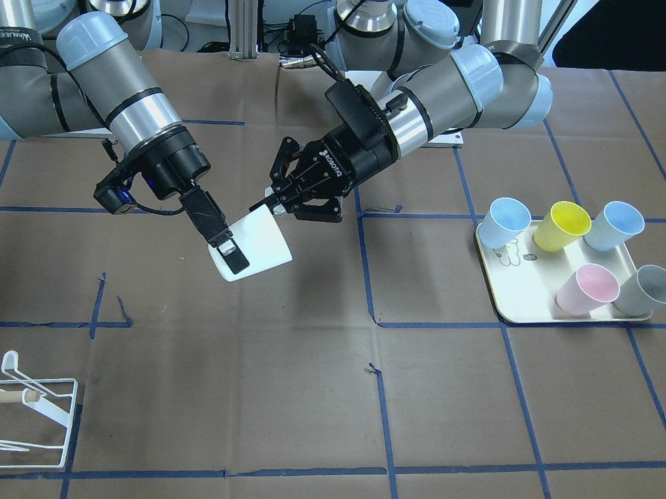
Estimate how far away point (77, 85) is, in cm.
61.3
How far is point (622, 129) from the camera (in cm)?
114.5
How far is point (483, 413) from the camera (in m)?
0.797
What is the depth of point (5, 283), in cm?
86.9
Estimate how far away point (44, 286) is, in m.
0.870
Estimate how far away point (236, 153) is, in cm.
104.6
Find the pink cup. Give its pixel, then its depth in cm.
(592, 285), 88.1 cm
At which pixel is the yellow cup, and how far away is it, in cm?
(564, 223), 94.0 cm
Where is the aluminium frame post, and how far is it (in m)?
(244, 14), 1.094 m
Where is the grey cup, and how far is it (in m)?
(651, 287), 0.883 m
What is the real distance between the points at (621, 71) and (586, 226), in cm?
59.0
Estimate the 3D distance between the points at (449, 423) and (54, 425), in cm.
62.6
